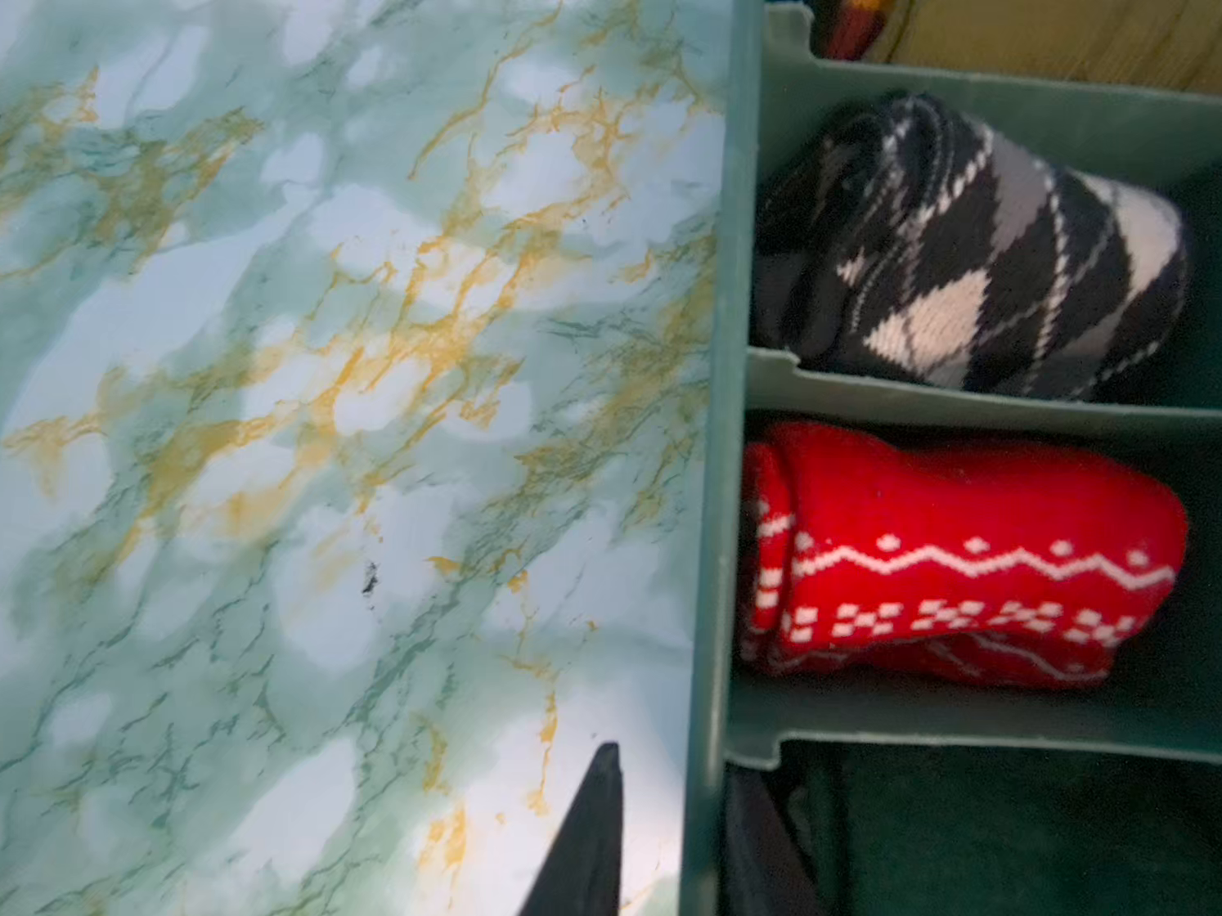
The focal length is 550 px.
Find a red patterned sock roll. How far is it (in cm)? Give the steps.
Position in the image: (951, 553)
Opposite edges: (753, 545), (1181, 568)
Size in pixels = √((1181 - 753)² + (568 - 545)²) = 429 px
Physical size ≈ 8.5 cm
Depth = focal length × physical size / size in pixels = 550 × 8.5 / 429 = 10.9 cm
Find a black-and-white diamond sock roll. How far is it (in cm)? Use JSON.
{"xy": [968, 254], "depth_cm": 10.1}
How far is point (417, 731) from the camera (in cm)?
15.6
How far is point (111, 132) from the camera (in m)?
0.173
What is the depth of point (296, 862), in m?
0.152
